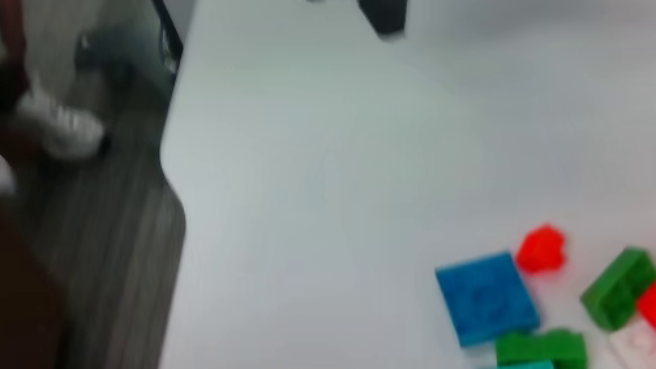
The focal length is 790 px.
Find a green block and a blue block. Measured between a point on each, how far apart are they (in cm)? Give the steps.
Green block: pixel (611, 299), depth ≈ 29.9 cm
Blue block: pixel (489, 303), depth ≈ 31.0 cm
Offset across the image ≈ 4.3 cm
Depth offset = 31.0 − 29.9 = 1.1 cm
Straight-line distance = √(offset across the image² + depth offset²) = √(4.3² + 1.1²) = 4.4 cm
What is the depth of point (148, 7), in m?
1.645
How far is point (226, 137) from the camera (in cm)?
42.7
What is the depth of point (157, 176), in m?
1.476
